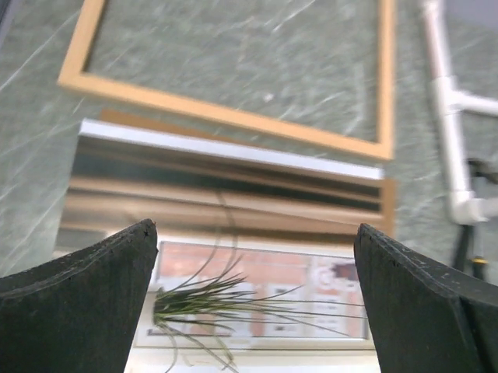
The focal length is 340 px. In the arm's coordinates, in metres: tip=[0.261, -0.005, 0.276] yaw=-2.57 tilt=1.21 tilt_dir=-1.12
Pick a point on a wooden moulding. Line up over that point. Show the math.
Wooden moulding: at (78, 81)
Going straight down, the gripper lands at: (197, 266)
Gap right in the picture ≈ -0.153 m
Gap up in the picture ≈ 0.206 m
Picture right, in the arm's axes = (cos(yaw), sin(yaw)) = (cos(-2.57), sin(-2.57)) = (-0.841, -0.541)
Picture up, in the arm's axes = (-sin(yaw), cos(yaw)) = (0.541, -0.841)
Move = gap right * picture right + gap up * picture up = -0.153 * (-0.841, -0.541) + 0.206 * (0.541, -0.841) = (0.240, -0.090) m
Target = tip + move = (0.261, -0.005) + (0.240, -0.090) = (0.501, -0.095) m
Distance to move = sqrt(0.240^2 + (-0.090)^2) = 0.256 m
Lined up already (within 0.02 m)? 0.256 >= 0.02, so no
